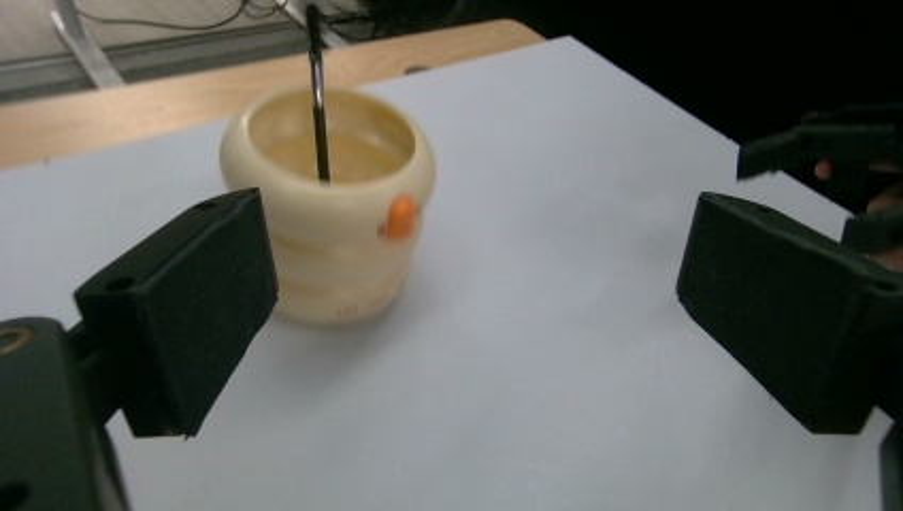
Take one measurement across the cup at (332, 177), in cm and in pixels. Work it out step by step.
Physical size ≈ 12.6 cm
Endpoints: (296, 85), (384, 306)
Size in pixels = √((384 − 296)² + (306 − 85)²) = 238 px
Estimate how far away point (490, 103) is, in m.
0.477
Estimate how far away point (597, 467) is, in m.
0.246
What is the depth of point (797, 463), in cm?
27.9
